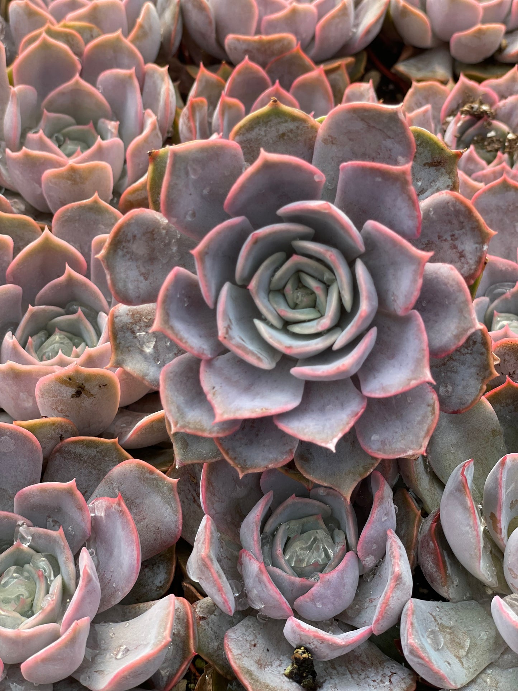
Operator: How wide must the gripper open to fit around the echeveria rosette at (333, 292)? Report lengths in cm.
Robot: 11.9
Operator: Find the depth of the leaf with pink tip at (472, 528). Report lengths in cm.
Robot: 32.9
